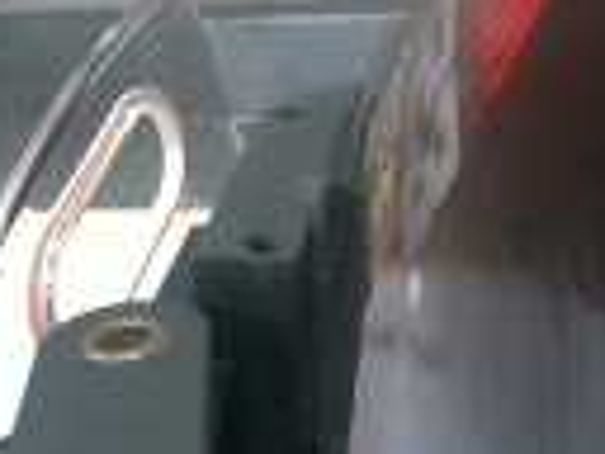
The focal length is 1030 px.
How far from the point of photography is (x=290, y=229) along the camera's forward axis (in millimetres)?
79

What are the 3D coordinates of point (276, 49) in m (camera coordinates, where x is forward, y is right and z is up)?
(0.307, -0.007, 0.053)

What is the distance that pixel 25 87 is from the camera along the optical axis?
1666 mm

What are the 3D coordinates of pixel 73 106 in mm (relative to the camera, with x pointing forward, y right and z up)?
(250, -53, 29)

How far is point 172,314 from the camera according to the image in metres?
0.074

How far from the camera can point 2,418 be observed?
0.391 meters

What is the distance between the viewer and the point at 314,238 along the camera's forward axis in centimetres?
8.1

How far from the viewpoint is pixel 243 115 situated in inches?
13.12

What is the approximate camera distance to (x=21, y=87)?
166.8 centimetres

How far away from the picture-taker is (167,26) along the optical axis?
11.61 inches

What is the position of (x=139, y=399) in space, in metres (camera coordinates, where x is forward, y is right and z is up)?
(0.067, -0.010, -0.010)

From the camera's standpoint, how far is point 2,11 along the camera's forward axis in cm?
185.3
